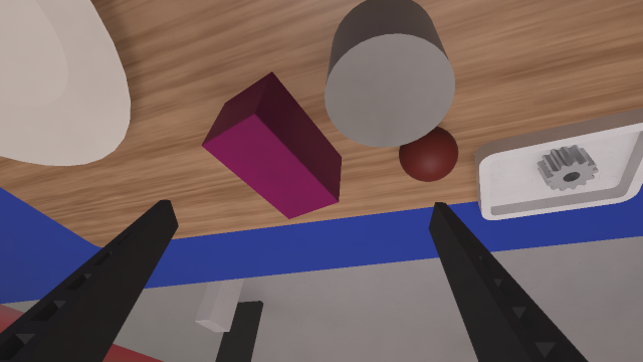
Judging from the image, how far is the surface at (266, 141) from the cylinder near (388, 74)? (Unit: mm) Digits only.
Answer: 80
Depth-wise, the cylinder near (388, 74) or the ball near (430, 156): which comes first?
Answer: cylinder
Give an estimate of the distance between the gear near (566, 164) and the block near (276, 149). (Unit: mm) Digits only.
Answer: 201
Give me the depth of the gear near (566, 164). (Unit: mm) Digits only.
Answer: 210
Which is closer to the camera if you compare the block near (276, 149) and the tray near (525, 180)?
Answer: block
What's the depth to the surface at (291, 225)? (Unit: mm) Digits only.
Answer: 333
